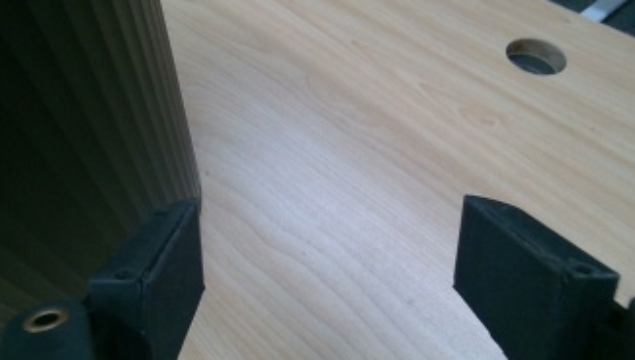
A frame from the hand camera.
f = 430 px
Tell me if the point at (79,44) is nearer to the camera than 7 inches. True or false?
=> true
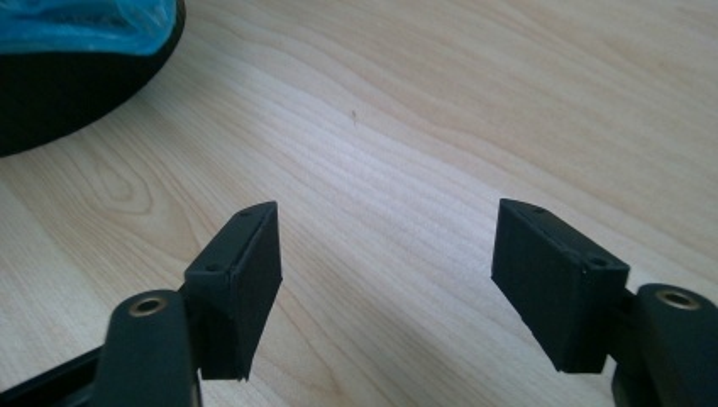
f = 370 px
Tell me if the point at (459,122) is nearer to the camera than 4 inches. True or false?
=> false
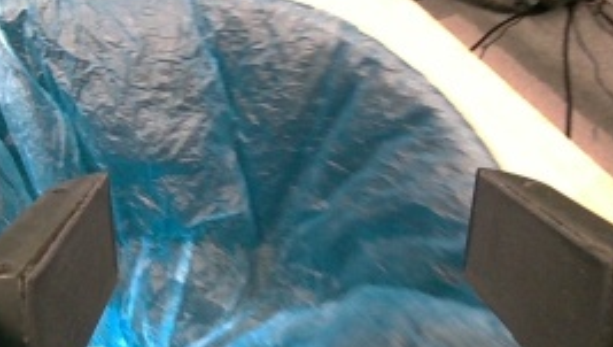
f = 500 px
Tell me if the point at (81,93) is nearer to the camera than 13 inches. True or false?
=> true
